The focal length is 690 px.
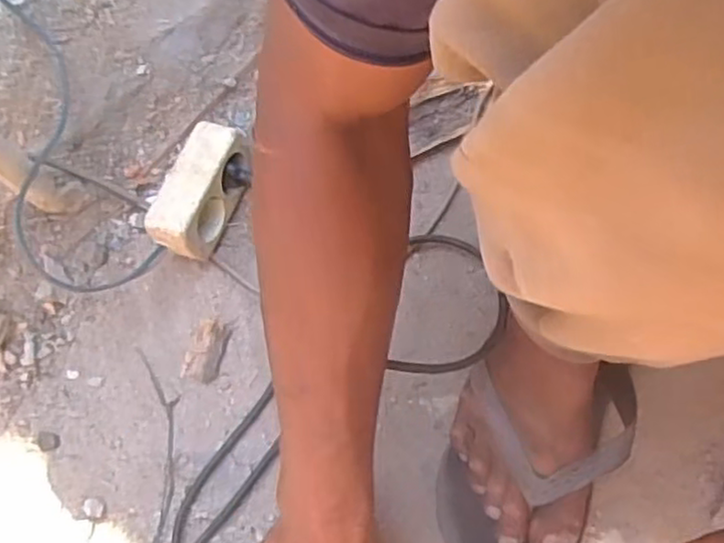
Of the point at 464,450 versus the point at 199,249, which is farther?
the point at 199,249

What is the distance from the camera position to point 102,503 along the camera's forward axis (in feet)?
1.74

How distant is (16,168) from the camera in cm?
51.7

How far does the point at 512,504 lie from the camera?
1.563ft

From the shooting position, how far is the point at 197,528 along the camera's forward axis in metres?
0.52

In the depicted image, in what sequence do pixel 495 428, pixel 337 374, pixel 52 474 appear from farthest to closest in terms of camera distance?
pixel 52 474, pixel 495 428, pixel 337 374

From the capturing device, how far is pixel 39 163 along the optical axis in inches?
21.54

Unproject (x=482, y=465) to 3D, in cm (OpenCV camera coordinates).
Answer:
(8.5, 13.6, 48.5)

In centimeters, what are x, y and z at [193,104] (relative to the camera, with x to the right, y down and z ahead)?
(-14.8, -14.7, 61.1)

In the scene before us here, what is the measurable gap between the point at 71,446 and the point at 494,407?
0.33 metres

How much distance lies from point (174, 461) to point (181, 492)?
2.4 cm

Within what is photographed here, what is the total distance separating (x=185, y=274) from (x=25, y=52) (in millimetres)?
228

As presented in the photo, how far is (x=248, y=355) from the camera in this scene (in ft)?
1.85

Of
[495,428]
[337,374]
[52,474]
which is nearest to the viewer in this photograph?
[337,374]

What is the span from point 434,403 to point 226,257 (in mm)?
211

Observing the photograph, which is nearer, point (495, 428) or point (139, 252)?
point (495, 428)

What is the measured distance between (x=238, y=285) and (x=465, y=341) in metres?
0.19

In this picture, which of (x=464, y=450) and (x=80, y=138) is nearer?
(x=464, y=450)

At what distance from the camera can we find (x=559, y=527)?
1.548 ft

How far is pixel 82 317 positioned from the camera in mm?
575

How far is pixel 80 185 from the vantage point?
0.57 m

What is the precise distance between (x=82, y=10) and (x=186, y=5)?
0.287ft

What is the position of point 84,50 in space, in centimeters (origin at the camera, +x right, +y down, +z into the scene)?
(-23.5, -18.8, 59.1)
